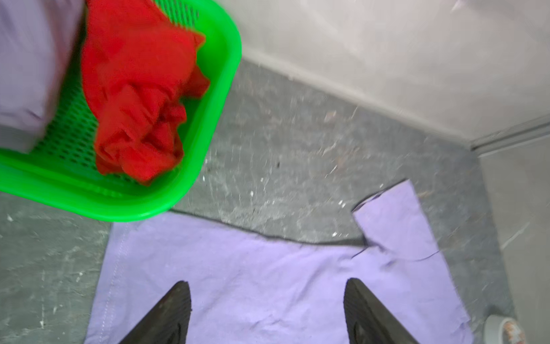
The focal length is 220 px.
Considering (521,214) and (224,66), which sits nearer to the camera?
(224,66)

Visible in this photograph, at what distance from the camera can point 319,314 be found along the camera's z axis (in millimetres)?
327

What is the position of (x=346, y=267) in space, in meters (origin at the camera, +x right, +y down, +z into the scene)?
(0.116, 0.144, 0.367)

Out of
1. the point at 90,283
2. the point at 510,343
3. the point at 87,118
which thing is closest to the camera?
the point at 90,283

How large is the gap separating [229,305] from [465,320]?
18.15 inches

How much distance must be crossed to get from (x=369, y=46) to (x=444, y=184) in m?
0.346

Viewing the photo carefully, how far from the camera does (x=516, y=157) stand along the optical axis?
600 millimetres

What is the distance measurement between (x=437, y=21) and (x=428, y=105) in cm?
22.7

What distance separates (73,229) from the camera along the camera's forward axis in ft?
0.790

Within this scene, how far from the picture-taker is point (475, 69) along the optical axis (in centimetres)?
45.3

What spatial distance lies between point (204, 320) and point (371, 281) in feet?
0.877

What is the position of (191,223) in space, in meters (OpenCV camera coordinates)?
(-0.110, 0.063, 0.290)

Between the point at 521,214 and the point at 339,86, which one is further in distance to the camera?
the point at 521,214

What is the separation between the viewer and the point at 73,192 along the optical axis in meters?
0.175

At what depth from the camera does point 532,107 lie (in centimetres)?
53.4

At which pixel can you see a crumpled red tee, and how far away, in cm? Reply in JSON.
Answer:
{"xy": [135, 92], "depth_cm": 20.3}

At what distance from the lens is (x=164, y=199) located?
7.94 inches

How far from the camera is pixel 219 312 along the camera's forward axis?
27.6 cm
